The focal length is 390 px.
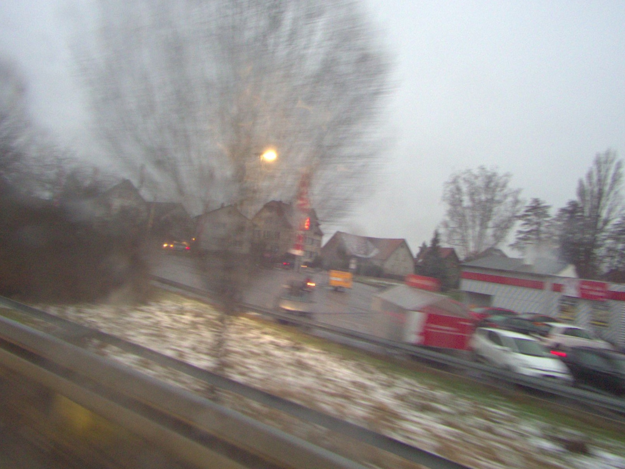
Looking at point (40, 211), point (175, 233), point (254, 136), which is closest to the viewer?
point (254, 136)

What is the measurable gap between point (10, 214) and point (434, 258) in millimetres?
51852

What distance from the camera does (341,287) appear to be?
1496 inches

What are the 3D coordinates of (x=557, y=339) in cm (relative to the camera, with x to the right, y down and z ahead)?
(1291, 536, 2044)

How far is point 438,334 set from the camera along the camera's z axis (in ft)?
45.9

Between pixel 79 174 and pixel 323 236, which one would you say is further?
pixel 79 174

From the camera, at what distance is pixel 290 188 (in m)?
5.53

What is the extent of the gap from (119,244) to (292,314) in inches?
354

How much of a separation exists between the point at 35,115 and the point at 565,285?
38.3 m

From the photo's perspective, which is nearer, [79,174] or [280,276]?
[280,276]

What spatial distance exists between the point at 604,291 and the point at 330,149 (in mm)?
35940

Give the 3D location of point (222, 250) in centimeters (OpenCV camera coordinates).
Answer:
(-146, 25, 623)

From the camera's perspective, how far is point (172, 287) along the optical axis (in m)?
22.4

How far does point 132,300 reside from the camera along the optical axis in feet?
58.6

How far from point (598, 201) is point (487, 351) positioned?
79.1m

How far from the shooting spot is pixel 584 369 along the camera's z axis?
12.5 metres

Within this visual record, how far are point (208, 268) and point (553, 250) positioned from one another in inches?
2927

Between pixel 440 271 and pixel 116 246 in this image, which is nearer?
pixel 116 246

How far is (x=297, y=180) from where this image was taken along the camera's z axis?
628cm

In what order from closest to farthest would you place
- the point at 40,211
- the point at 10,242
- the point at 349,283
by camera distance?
the point at 10,242, the point at 40,211, the point at 349,283

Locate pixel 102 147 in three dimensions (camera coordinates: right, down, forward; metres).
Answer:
(-2.87, -1.14, 5.24)

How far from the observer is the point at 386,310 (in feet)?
55.4

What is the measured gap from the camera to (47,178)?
18770mm
